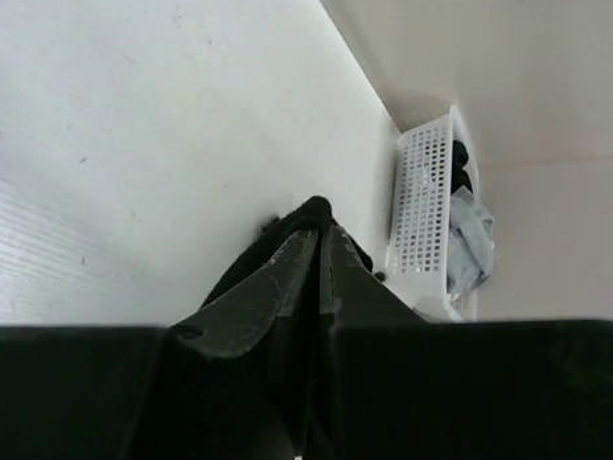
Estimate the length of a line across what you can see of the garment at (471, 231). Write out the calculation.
Actual span ≈ 17.4 cm
Opposite edges: (469, 293), (473, 197)
Span in the image = √((473 − 469)² + (293 − 197)²) = 96 px
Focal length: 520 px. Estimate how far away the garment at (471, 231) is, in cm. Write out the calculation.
Distance from the camera = focal length × actual span / span in the image = 520 × 17.4 / 96 = 94.2 cm
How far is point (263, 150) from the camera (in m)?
0.525
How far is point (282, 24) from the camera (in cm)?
57.4
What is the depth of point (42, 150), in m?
0.309
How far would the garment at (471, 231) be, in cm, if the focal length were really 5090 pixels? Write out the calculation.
Distance from the camera = focal length × actual span / span in the image = 5090 × 17.4 / 96 = 922.6 cm
